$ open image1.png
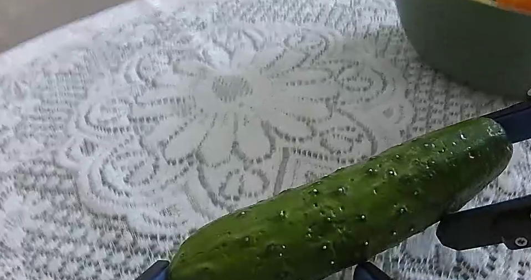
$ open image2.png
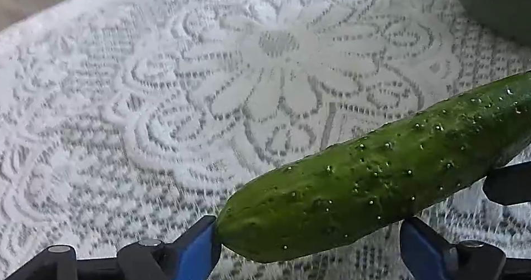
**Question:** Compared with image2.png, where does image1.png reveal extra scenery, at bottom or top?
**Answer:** top

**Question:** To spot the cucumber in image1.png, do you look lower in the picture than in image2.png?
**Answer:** yes

